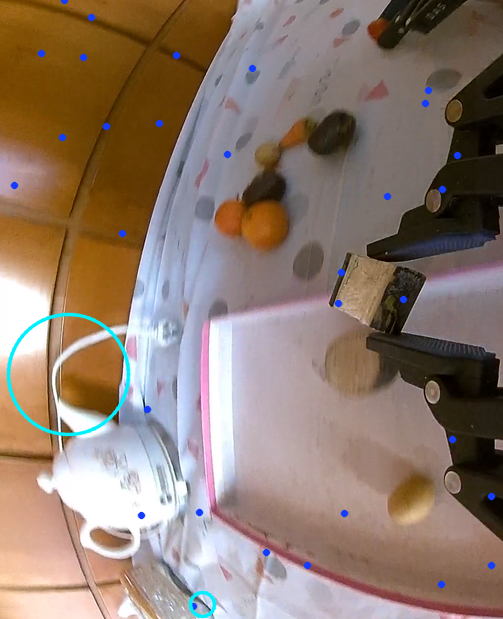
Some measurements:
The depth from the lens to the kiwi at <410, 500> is 12 centimetres.
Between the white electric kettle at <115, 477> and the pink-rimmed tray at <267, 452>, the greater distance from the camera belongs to the white electric kettle.
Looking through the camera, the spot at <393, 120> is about 18 centimetres away.
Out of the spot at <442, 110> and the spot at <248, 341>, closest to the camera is the spot at <442, 110>.
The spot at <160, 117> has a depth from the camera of 45 centimetres.
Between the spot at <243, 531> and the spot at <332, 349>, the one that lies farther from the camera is the spot at <243, 531>.
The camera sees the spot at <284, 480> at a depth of 21 centimetres.
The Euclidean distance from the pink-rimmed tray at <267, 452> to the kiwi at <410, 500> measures 13 centimetres.
